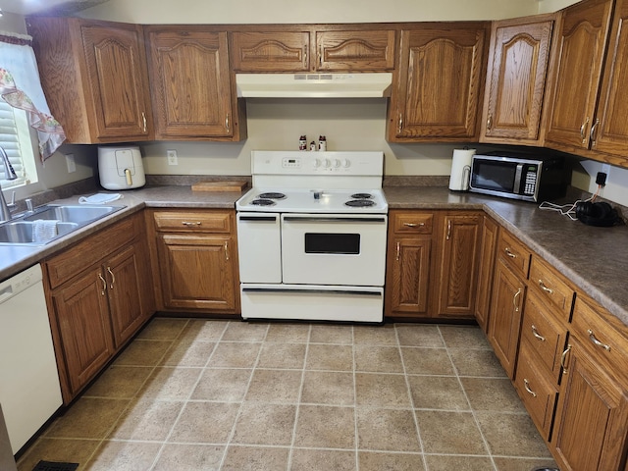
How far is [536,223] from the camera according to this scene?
2246 millimetres

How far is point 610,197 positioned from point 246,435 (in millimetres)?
2271

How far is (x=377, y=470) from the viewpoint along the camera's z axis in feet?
6.03

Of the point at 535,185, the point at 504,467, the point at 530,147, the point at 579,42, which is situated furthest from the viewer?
the point at 530,147

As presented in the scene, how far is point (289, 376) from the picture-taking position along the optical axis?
2.49m

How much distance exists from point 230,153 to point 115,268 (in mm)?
1304

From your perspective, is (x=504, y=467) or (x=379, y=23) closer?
(x=504, y=467)

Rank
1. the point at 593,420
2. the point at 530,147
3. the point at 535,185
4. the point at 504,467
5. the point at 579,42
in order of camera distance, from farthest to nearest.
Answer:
the point at 530,147, the point at 535,185, the point at 579,42, the point at 504,467, the point at 593,420

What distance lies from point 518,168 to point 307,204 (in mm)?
1341

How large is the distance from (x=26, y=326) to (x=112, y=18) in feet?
7.65

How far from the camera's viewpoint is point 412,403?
7.41ft

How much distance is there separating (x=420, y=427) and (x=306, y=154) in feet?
6.59

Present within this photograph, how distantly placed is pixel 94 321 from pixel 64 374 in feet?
1.05

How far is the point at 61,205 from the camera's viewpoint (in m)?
2.68

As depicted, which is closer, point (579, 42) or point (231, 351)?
point (579, 42)

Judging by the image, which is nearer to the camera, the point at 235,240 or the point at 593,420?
the point at 593,420

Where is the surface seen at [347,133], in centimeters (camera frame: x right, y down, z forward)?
(26, -77, 332)

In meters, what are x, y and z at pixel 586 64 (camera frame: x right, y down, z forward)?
(1.33, -0.84, 2.13)

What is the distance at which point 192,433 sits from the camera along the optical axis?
2.05m

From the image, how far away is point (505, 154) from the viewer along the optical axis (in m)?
2.84

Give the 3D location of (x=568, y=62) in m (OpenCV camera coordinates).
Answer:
(1.36, -0.93, 2.33)

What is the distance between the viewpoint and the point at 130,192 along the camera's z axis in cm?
315

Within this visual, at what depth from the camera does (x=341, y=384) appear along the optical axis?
2422 mm
